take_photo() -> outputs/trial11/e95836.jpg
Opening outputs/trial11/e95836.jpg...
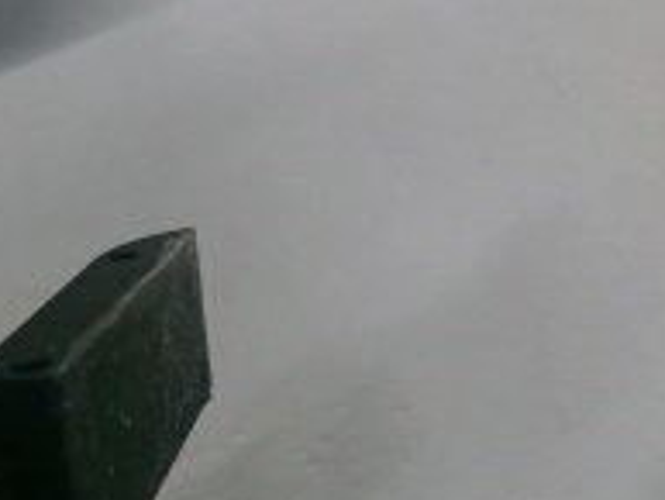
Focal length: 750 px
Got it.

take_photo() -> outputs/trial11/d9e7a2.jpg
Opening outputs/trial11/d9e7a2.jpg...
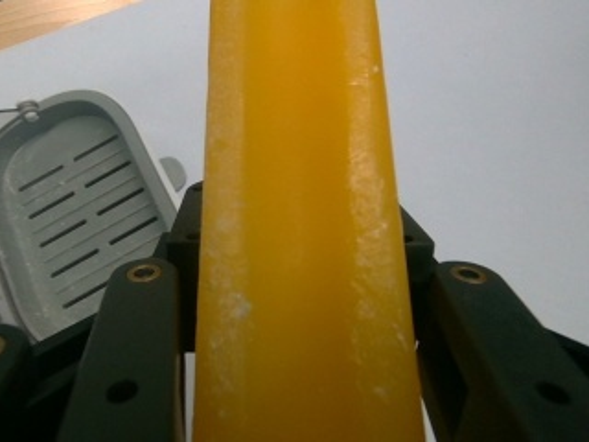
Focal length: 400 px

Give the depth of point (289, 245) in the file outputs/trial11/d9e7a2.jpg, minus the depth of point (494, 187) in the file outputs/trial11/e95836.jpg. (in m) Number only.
-0.099
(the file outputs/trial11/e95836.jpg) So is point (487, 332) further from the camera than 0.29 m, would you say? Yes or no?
no
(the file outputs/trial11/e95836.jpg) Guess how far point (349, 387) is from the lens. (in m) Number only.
0.145
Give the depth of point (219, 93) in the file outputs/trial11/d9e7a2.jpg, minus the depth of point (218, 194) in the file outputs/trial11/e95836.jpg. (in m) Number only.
-0.087
